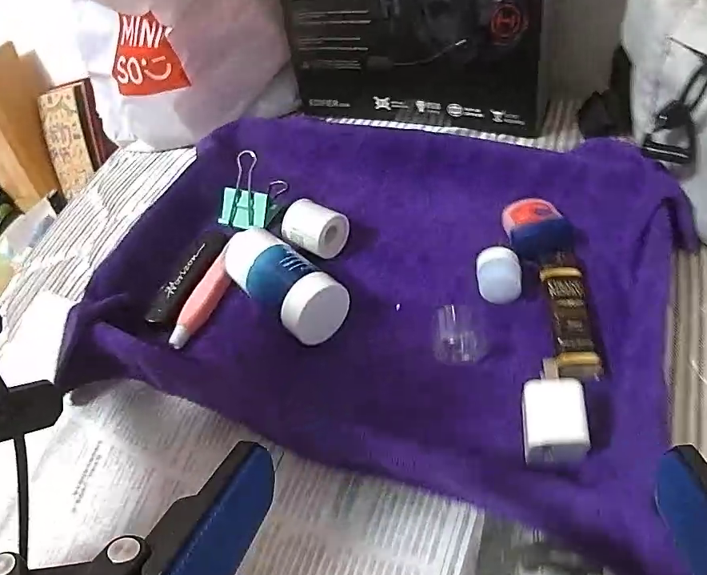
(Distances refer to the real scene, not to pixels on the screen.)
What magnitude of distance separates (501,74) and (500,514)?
0.296 metres

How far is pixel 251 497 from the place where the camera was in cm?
10.2

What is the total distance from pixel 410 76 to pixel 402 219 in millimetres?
132

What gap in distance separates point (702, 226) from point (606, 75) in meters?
0.204

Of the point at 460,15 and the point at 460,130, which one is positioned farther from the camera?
the point at 460,130

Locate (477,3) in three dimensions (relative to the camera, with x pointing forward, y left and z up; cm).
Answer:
(29.3, -7.5, 19.8)

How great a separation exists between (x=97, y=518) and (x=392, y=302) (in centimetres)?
21.3

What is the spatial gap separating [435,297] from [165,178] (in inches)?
11.65

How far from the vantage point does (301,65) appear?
15.64 inches

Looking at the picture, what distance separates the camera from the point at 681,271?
0.250 metres

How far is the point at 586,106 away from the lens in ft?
1.168

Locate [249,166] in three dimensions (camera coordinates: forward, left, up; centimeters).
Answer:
(37.9, 8.6, 9.5)

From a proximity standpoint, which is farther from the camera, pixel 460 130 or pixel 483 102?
pixel 460 130

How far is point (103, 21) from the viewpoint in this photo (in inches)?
14.28

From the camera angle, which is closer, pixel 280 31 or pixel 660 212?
pixel 660 212

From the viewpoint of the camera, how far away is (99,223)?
413 millimetres

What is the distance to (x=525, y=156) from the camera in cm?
28.9

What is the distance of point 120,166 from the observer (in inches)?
18.61

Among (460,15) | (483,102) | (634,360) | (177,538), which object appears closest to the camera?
(177,538)

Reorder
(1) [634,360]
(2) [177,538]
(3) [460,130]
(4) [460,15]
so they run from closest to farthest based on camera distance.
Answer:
(2) [177,538] → (1) [634,360] → (4) [460,15] → (3) [460,130]

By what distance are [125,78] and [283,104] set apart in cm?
15.2

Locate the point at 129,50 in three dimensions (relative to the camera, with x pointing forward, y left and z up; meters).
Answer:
(0.354, 0.201, 0.197)

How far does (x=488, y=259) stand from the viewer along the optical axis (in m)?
0.252
